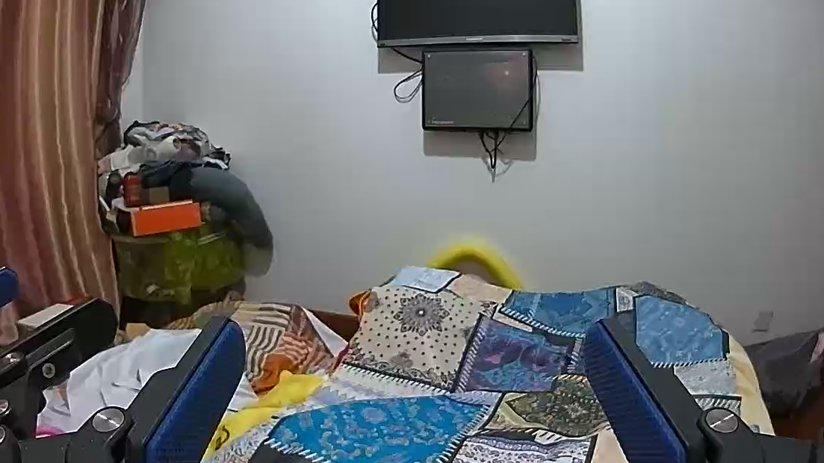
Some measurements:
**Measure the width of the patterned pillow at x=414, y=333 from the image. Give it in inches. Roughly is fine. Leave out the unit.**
8

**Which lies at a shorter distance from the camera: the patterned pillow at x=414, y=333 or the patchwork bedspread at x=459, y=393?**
patchwork bedspread

